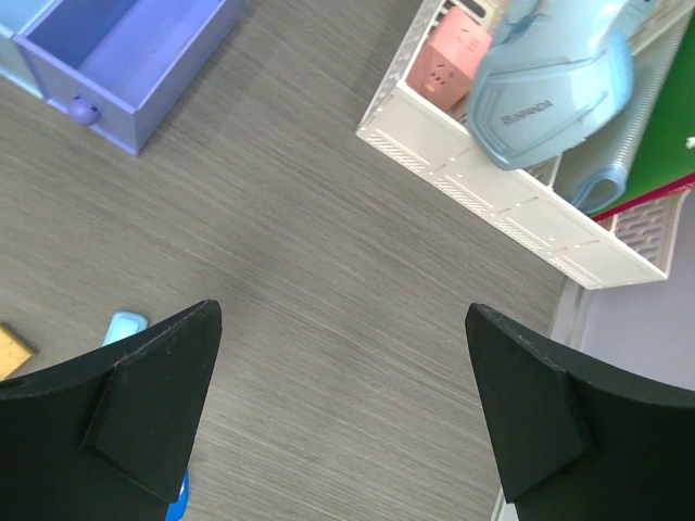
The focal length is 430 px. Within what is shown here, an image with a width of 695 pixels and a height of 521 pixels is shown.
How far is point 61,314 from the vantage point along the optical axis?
29.8cm

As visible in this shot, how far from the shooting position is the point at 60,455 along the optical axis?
0.222ft

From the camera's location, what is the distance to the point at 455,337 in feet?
1.36

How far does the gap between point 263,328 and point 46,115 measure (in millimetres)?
230

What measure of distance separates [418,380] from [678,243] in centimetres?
35.1

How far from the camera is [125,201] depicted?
1.071 ft

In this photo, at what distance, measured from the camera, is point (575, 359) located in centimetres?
9.2

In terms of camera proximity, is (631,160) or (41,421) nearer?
(41,421)

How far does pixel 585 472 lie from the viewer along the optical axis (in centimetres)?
7.4

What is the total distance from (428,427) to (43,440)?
0.37 meters

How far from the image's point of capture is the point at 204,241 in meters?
0.34

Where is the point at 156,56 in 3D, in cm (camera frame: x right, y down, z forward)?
(-16.0, -16.9, 35.0)

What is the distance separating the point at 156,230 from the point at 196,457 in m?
0.17

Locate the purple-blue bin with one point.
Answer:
(119, 53)

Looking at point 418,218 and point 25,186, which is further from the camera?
point 418,218

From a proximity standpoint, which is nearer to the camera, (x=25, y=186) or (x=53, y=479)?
(x=53, y=479)

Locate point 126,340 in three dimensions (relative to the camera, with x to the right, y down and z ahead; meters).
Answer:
(-0.055, 0.020, 0.104)

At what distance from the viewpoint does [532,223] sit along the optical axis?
421mm

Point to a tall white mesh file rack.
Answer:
[510, 195]
